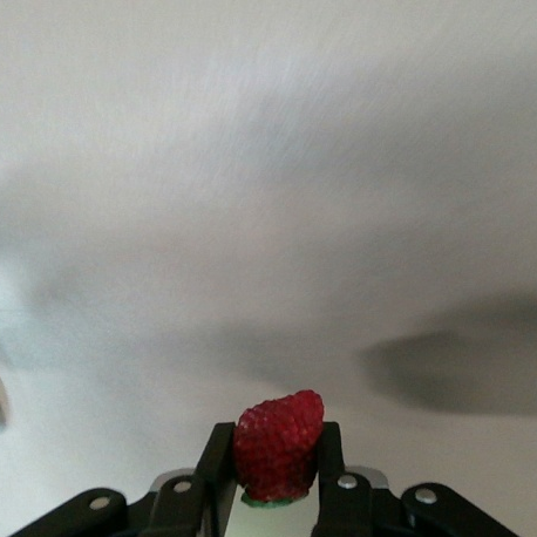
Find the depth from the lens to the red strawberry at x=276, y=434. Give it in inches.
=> 5.4 inches
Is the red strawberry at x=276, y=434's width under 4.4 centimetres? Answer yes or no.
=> yes
